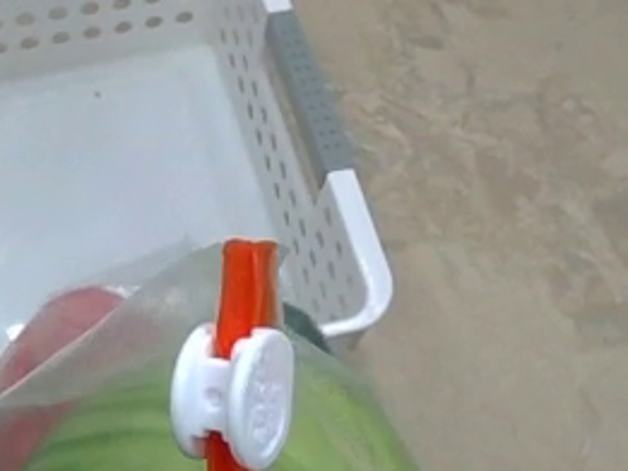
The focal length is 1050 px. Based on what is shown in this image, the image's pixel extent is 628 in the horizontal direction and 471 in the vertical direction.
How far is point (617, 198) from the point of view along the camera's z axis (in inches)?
20.39

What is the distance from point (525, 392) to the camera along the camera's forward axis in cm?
45.8

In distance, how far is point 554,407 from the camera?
1.499 ft

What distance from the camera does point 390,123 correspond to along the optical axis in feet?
1.709

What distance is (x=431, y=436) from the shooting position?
0.442 meters

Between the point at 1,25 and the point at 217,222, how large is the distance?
0.131 meters

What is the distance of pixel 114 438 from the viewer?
8.01 inches

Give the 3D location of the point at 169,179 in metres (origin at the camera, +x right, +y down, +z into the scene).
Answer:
(-0.068, -0.026, 0.485)

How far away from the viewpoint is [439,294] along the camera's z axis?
47.7 centimetres

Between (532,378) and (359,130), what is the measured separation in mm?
146

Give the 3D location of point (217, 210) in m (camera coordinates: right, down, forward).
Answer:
(-0.045, -0.011, 0.480)

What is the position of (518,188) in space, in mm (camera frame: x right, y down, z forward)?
(97, -22, 512)

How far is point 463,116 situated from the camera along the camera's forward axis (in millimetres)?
529

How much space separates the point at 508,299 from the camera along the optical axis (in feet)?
1.578
